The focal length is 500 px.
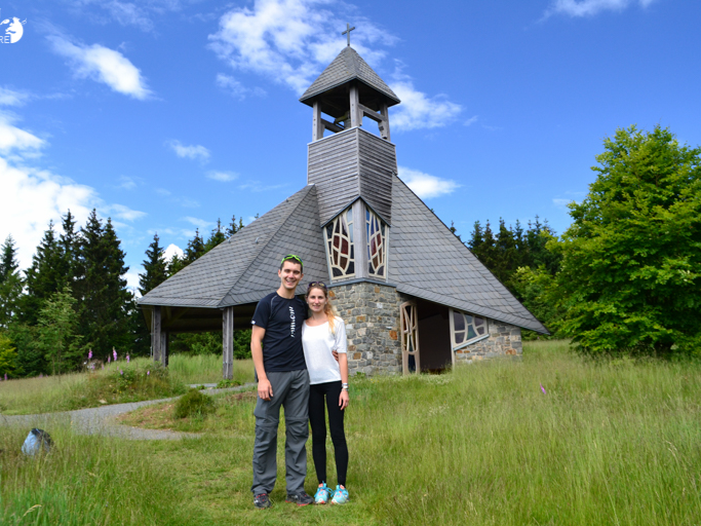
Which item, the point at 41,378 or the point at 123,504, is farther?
the point at 41,378

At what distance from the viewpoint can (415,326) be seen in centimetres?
1582

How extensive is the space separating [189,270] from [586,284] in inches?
464

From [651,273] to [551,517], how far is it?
30.9 feet

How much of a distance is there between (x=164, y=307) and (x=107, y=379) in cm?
460

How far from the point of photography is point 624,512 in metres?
3.03

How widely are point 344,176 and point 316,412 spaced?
1228 centimetres

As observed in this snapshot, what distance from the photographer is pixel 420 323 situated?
20469mm

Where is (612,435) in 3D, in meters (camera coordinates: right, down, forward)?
(2.27, 1.49, 4.33)

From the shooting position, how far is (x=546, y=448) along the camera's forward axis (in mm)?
4365

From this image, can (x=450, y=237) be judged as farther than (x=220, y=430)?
Yes

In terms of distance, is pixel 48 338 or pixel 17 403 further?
pixel 48 338

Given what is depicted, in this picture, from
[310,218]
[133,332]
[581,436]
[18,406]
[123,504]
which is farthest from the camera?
[133,332]

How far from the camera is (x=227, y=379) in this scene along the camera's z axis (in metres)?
13.0

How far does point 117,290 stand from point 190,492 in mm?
29733

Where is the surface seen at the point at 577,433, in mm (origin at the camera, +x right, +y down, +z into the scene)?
(2126, 1591, 4668)

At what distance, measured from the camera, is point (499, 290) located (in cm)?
1523

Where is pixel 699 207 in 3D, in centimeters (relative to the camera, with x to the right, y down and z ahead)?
(782, -126, 1117)

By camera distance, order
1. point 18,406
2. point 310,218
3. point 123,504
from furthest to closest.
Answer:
point 310,218 → point 18,406 → point 123,504

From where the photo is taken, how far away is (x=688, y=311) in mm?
11290

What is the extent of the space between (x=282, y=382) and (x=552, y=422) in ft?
9.21

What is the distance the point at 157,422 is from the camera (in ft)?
27.3

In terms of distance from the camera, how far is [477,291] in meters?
15.0
